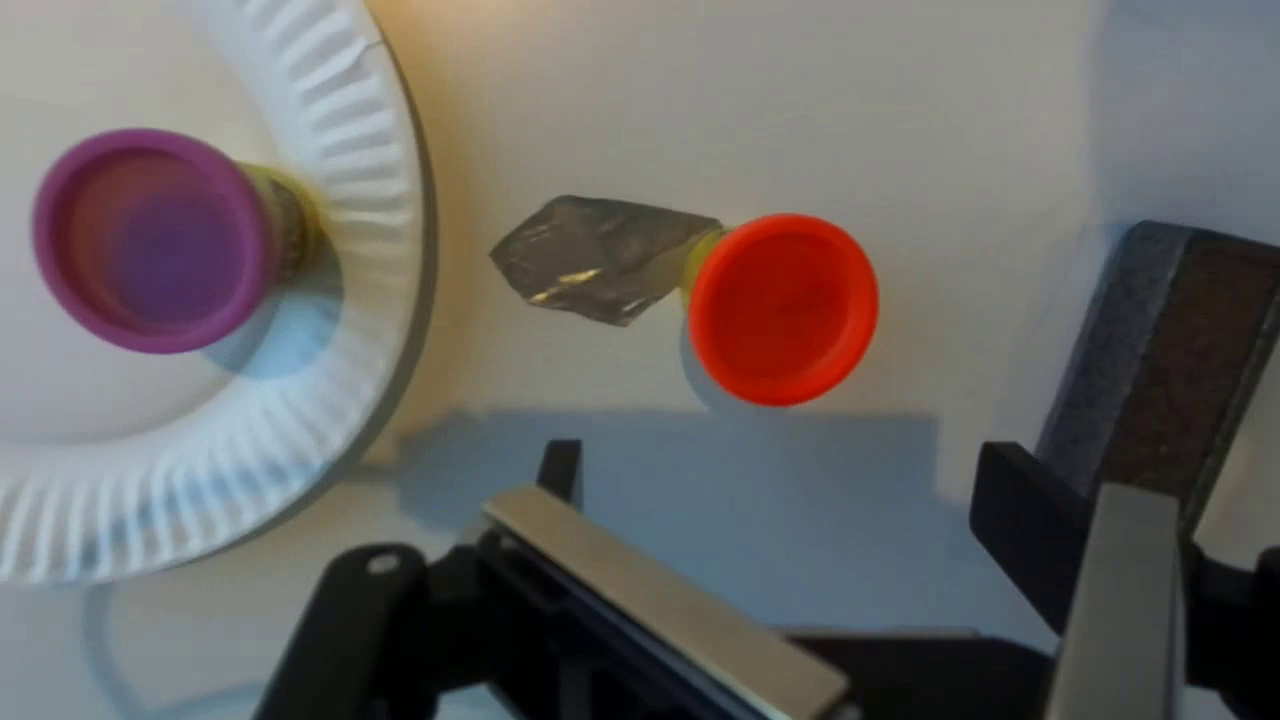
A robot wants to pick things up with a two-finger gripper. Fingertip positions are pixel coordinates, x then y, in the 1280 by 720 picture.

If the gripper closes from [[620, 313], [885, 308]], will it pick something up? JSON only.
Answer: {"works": true}

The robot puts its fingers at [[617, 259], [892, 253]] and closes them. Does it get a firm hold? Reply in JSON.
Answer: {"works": true}

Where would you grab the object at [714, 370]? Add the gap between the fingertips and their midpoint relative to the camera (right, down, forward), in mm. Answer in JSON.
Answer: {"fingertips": [[692, 399], [822, 188]], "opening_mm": 74, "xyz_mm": [34, -20, 220]}

